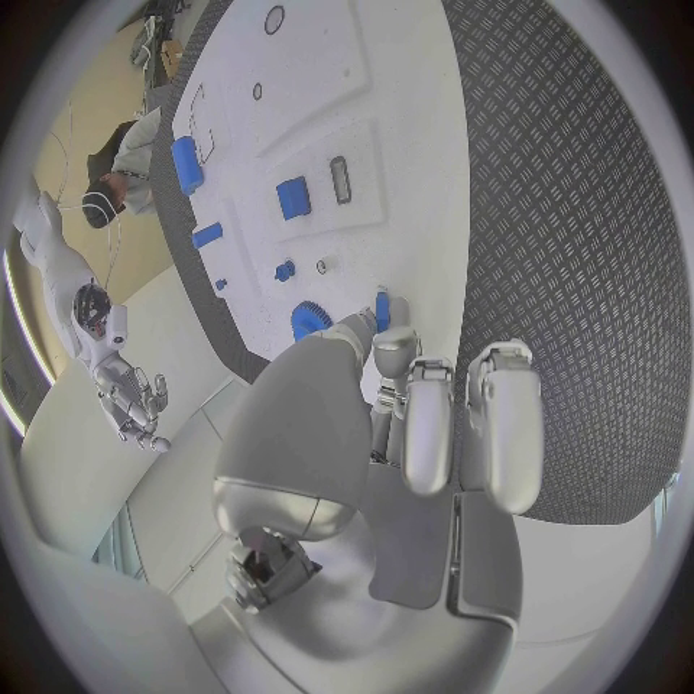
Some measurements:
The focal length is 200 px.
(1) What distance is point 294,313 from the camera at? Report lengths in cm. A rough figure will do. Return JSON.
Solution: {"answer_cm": 20}
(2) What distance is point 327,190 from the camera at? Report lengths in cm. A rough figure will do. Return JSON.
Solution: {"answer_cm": 11}
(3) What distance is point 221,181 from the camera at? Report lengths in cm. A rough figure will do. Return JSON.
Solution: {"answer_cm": 16}
